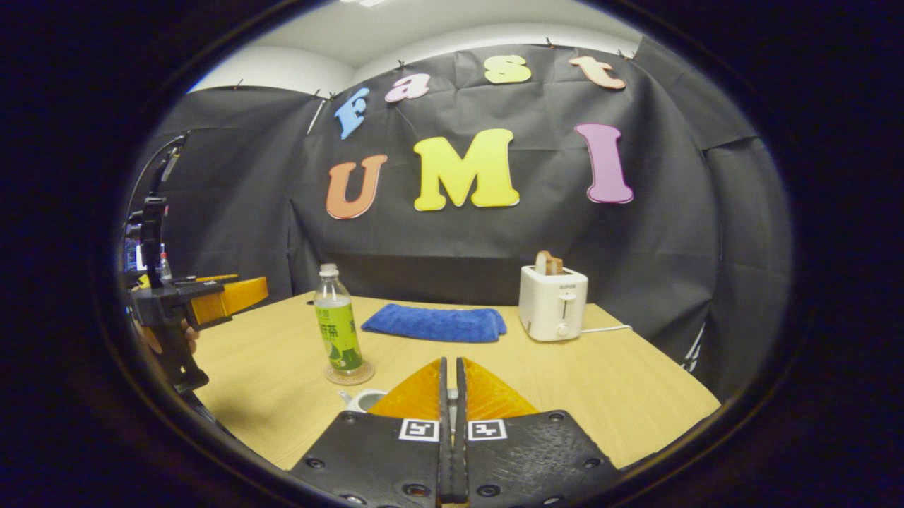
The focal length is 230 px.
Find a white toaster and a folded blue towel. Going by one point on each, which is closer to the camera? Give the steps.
White toaster: at (553, 303), depth ~ 44.7 cm
Folded blue towel: at (432, 323), depth ~ 60.6 cm
Comparison: 44.7 < 60.6
Closer to the camera: white toaster
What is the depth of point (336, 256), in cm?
93.7
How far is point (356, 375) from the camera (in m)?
0.347
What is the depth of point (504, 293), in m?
0.747
